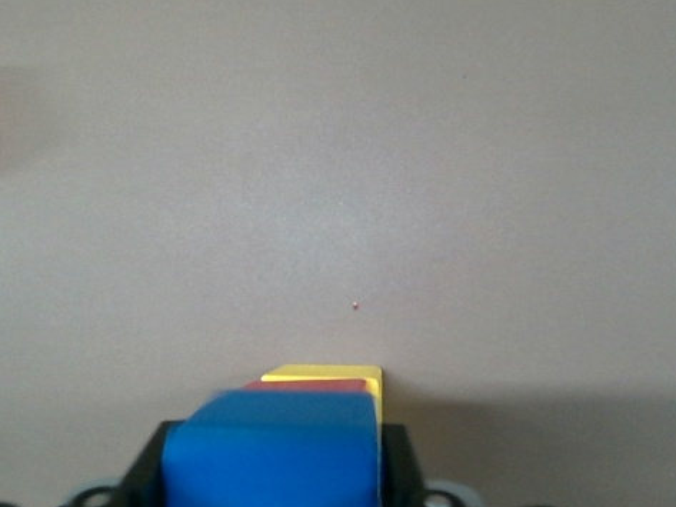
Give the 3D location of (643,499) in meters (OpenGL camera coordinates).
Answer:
(0.140, -0.112, -0.254)

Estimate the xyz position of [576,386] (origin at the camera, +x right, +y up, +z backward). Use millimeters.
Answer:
(112, -63, -262)

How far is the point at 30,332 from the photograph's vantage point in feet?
0.97

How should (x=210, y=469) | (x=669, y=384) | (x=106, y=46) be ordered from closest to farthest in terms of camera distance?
(x=210, y=469) < (x=669, y=384) < (x=106, y=46)

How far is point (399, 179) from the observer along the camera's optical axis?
0.921 feet

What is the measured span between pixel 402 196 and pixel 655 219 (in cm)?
12.0

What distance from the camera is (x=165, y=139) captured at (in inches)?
11.68

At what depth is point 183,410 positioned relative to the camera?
11.07 inches

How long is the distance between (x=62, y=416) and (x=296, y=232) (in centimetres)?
15.9

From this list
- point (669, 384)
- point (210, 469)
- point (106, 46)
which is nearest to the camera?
point (210, 469)

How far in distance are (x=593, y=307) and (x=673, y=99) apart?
109mm

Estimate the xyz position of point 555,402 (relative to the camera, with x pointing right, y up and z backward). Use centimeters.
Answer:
(10.2, -7.0, -26.3)

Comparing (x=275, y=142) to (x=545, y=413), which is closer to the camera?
(x=545, y=413)

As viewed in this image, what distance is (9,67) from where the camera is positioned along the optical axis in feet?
1.02

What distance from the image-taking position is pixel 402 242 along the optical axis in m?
0.28

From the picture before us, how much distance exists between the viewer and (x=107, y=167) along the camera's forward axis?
299 mm

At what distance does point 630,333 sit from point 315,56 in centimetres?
20.9

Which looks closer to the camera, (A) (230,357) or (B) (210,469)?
(B) (210,469)

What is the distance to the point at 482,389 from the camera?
0.27 m

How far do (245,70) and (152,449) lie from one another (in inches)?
8.52

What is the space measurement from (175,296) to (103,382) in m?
0.06

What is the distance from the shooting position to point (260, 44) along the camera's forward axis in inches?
11.65

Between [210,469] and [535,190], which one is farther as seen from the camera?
[535,190]
